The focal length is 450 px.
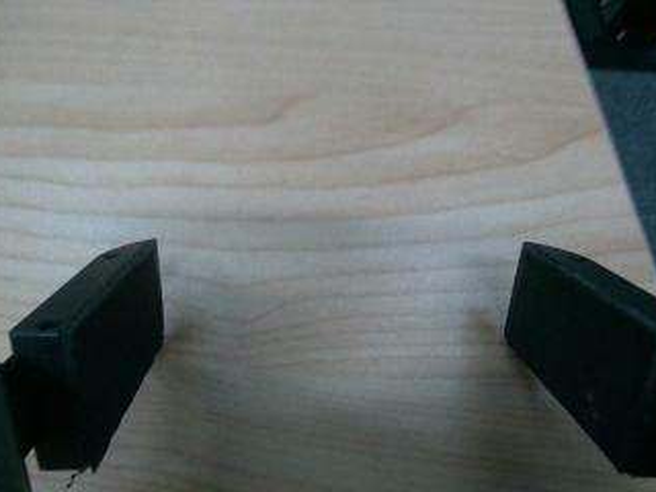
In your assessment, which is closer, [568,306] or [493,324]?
[568,306]

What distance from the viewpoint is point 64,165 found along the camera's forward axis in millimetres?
123

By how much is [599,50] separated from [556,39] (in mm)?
1213

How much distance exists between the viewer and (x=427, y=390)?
100 mm

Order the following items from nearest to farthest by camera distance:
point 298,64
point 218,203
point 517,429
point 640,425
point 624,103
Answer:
1. point 640,425
2. point 517,429
3. point 218,203
4. point 298,64
5. point 624,103

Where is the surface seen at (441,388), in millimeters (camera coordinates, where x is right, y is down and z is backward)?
(25, 31, -101)

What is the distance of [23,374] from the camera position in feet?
0.19

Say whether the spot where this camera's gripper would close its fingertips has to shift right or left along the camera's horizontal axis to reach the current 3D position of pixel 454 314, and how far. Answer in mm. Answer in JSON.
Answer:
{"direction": "right", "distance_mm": 30}

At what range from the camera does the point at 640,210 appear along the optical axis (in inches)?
37.15

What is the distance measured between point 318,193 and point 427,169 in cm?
3.2

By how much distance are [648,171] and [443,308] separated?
43.68 inches

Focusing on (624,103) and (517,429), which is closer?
(517,429)

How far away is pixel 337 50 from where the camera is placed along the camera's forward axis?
151 mm

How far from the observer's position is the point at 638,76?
113.2 centimetres

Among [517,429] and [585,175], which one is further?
[585,175]

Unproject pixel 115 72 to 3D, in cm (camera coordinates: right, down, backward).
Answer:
(-7.0, -5.8, -14.2)

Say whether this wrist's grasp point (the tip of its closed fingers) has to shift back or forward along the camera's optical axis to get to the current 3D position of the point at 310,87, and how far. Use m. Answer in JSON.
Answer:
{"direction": "forward", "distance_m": 0.030}

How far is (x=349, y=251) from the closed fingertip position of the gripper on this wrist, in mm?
8

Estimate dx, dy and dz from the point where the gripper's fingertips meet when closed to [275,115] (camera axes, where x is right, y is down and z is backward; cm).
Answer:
(-1.5, -4.6, -2.3)

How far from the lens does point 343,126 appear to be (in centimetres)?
13.5

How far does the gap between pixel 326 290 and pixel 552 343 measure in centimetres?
4.9

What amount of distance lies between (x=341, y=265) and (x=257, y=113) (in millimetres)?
57

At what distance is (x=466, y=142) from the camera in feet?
0.44

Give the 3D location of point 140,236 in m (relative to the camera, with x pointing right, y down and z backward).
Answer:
(-0.050, -0.002, -0.114)

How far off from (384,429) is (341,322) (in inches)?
0.98

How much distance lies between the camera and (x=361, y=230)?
118 millimetres

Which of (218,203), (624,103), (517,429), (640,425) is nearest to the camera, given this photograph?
(640,425)
